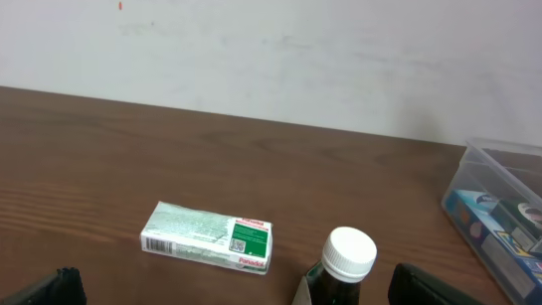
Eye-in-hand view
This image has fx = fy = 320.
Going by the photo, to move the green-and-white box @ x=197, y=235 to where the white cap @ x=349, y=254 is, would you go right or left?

Right

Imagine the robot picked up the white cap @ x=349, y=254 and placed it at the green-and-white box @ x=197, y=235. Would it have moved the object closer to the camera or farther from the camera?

Farther

